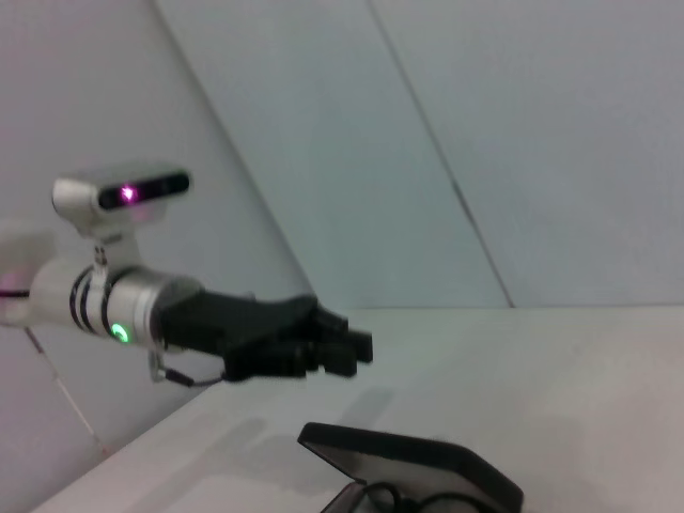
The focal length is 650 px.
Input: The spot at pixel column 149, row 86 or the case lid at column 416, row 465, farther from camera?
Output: The spot at pixel column 149, row 86
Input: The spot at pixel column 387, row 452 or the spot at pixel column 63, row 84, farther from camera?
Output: The spot at pixel column 63, row 84
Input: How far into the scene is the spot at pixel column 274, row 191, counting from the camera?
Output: 37 inches
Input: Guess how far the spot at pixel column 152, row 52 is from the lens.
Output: 35 inches
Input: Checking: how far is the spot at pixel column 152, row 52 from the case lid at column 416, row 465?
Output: 27 inches
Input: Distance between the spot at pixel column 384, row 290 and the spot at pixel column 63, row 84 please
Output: 19 inches
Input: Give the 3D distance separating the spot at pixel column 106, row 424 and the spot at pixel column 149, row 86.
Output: 18 inches
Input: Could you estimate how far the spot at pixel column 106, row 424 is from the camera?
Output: 34 inches
